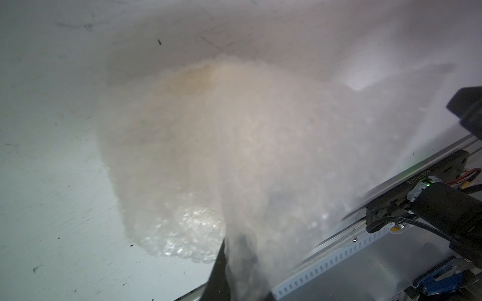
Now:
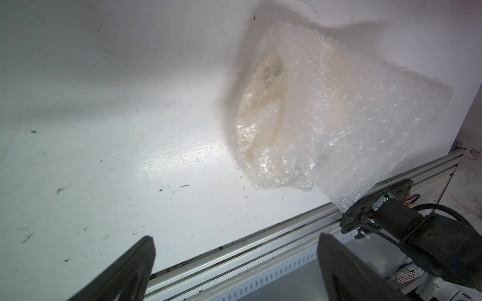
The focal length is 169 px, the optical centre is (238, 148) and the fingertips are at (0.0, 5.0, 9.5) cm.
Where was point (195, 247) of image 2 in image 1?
[193, 280]
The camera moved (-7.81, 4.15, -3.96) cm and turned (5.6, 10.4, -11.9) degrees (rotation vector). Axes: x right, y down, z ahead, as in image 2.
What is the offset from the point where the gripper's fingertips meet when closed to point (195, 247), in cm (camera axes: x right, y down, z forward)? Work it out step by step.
Same point in image 1: (193, 280)
Lens distortion: small
With the camera's turn undone = (193, 280) rotated by (-5.6, -10.4, 11.9) degrees = (118, 304)
Shift in x = 118 - 195 = -77 px
Pixels from centre = 118 - 238 = -120 px
Depth = (focal length · move right - pixels from centre · move ahead) / shift = (169 · (-7.81) - (-120) · (-3.96)) / (-77) = (-1319.89 - 475.2) / (-77) = -1795.09 / (-77) = 23.3 cm
Right of the camera ≈ -5.9 cm
Down from the camera ≈ 12.8 cm
From the fingertips = (right, down, depth) - fingertips = (-5.9, 12.8, 23.3) - (0.0, 5.0, 9.5) = (-5.9, 7.8, 13.8) cm
Would closing now pinch that exact spot? no
